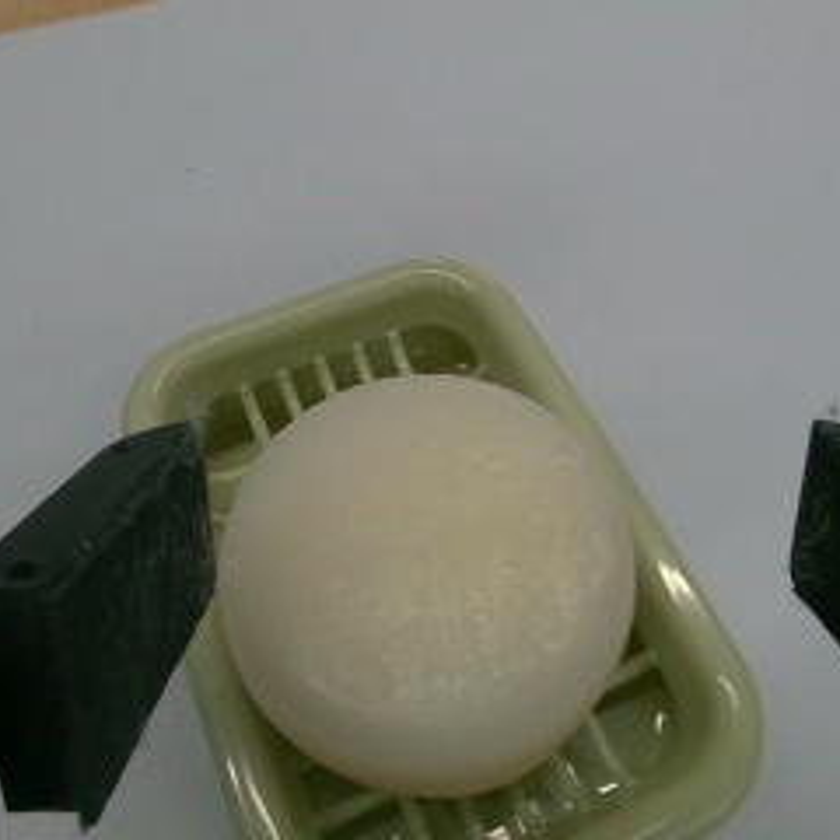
What's the z-distance of the soap bar at 425,551 from the camera?
Answer: 11.5 cm
Determine whether the soap bar at 425,551 is wider than 14 cm.
Answer: no
I'd like the distance from the camera to the soap dish at 649,778.
Answer: 12.3 cm
